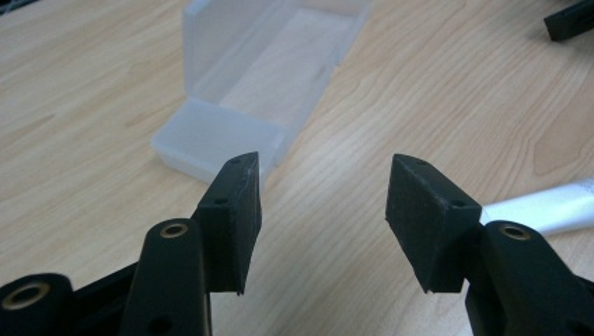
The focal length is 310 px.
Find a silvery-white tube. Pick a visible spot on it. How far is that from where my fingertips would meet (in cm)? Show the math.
Where the fingertips would meet: pixel (323, 188), depth ≈ 11.4 cm
Silvery-white tube: pixel (554, 210), depth ≈ 15.0 cm
Forward = object depth − fingertip depth = 15.0 − 11.4 = 3.6 cm
Right of the fingertips ≈ 11.8 cm
Down from the fingertips ≈ 1.4 cm
Total distance = √(forward² + right² + down²) = √(3.6² + 11.8² + 1.4²) = 12.4 cm
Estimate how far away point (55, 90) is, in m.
0.247
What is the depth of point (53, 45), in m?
0.284
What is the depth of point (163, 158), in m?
0.188
